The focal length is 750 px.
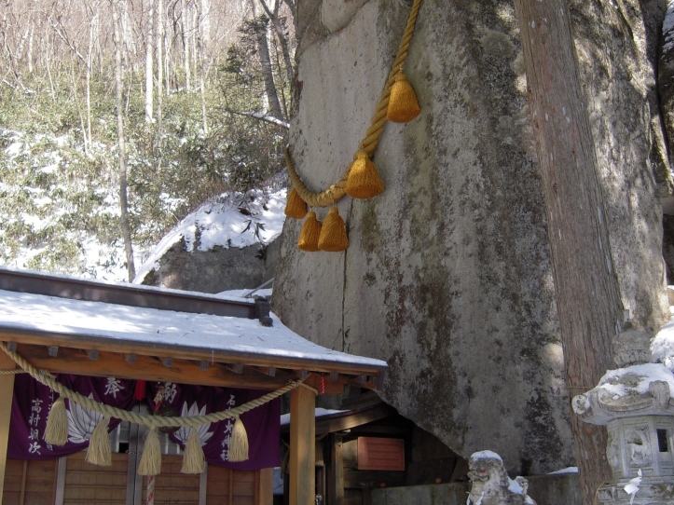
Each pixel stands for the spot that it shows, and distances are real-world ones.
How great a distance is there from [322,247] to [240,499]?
4285mm

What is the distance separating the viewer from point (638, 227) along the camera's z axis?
10.6 metres

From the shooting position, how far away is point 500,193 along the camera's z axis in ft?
31.9

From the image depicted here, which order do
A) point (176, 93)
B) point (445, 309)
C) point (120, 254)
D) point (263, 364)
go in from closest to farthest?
point (263, 364)
point (445, 309)
point (120, 254)
point (176, 93)

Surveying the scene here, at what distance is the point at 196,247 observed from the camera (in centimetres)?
1743

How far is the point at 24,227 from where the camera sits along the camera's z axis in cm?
2271

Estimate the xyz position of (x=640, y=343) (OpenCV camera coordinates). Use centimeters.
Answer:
(219, 66, 534)

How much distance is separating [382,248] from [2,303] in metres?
5.32

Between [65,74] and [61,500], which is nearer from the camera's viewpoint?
[61,500]

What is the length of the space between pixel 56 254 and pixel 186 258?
6804 mm

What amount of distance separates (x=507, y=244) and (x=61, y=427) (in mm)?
5609

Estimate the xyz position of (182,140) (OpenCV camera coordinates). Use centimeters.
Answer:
(-498, -362, 2446)

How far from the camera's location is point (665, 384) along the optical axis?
5.01m

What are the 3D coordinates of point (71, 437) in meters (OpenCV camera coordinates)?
(-2.77, 1.93, 7.89)

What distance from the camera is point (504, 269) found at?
9.42 metres

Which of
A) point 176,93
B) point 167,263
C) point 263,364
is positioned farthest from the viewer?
point 176,93

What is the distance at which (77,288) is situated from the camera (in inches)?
340

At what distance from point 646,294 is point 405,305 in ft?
10.8

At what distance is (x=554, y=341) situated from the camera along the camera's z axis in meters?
8.91

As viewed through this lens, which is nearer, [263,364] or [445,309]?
[263,364]

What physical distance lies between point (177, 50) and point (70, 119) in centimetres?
843

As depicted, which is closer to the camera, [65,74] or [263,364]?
[263,364]

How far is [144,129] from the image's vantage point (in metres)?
25.1
